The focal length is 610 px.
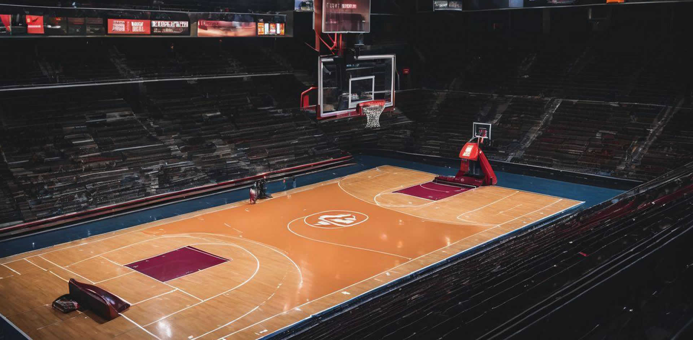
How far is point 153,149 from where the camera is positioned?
66.7ft

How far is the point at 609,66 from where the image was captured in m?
25.4

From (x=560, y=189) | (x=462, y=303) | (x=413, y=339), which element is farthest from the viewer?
(x=560, y=189)

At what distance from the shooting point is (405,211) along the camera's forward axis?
17438mm

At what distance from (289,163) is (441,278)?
13450 millimetres

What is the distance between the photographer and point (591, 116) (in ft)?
78.2

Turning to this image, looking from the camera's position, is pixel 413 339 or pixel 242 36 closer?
pixel 413 339

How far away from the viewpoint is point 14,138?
59.8ft

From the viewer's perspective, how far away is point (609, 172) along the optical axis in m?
21.0

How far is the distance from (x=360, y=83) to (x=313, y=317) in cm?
1199

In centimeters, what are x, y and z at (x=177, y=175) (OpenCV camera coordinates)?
(-551, 18, 1972)

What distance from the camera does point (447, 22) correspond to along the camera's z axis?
2922 centimetres

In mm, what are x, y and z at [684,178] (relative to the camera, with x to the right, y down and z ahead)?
(6708, 172, 12016)

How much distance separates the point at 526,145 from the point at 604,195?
207 inches

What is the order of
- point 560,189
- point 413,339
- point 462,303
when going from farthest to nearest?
point 560,189
point 462,303
point 413,339

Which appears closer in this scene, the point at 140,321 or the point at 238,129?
the point at 140,321

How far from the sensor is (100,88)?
70.0 ft

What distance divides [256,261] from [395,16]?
18.1 m

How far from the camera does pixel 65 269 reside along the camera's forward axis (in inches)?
519

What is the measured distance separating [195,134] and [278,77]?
5338 millimetres

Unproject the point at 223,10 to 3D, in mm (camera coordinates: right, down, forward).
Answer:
(-4583, -5954, 22672)

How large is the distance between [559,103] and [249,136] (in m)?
12.8

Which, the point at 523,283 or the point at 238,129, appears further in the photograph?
the point at 238,129
